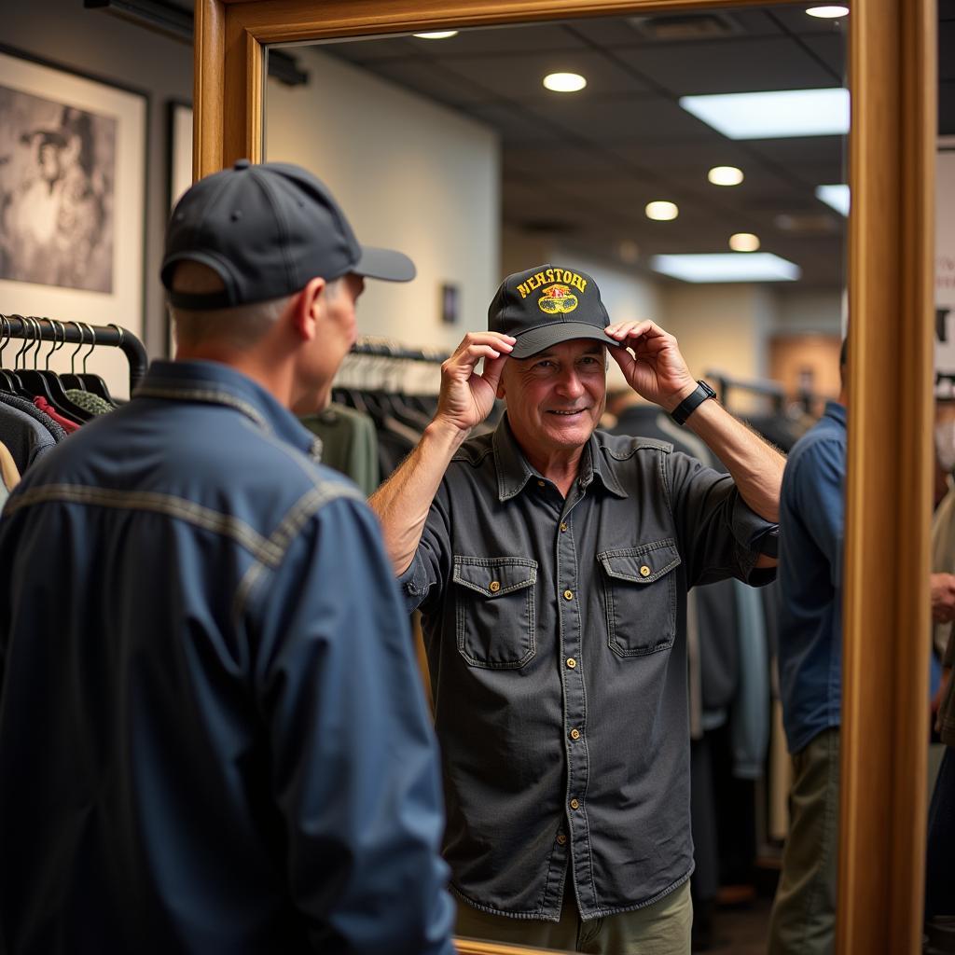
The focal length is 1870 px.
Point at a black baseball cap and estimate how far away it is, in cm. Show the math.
Pixel: (267, 236)
Edge pixels: (167, 230), (409, 259)
Span in pixels = √((409 - 167)² + (259 - 230)²) = 244 px
True span ≈ 27.0 cm
Depth = focal length × true span / span in pixels = 1870 × 27.0 / 244 = 206.9 cm
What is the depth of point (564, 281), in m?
2.720
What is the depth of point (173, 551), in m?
1.989
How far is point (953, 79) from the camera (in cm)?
236.9
